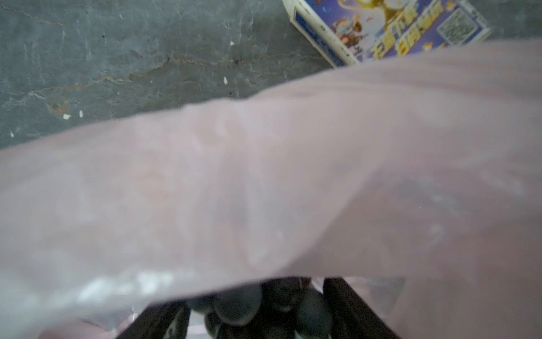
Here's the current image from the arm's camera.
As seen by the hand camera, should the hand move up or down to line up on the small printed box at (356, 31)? up
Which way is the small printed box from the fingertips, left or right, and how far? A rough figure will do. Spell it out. right: six centimetres
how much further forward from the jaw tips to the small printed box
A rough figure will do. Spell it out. seven centimetres
